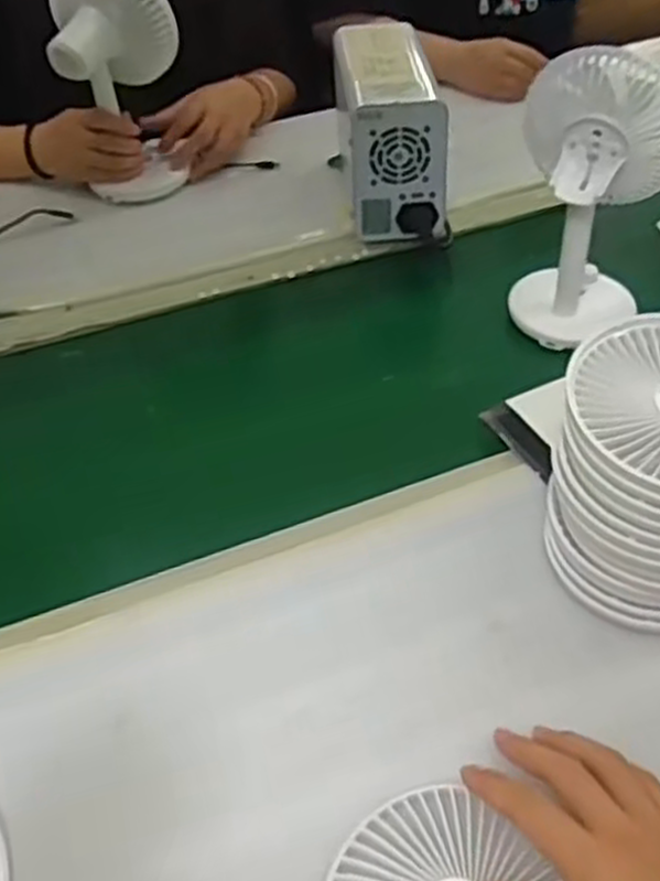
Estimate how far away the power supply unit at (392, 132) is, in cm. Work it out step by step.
Edges: (385, 22), (402, 241)
Actual span ≈ 22.3 cm
Span in pixels = √((402 - 385)² + (241 - 22)²) = 220 px
Focal length ≈ 870 px
Distance = focal length × actual span / span in pixels = 870 × 22.3 / 220 = 88.2 cm
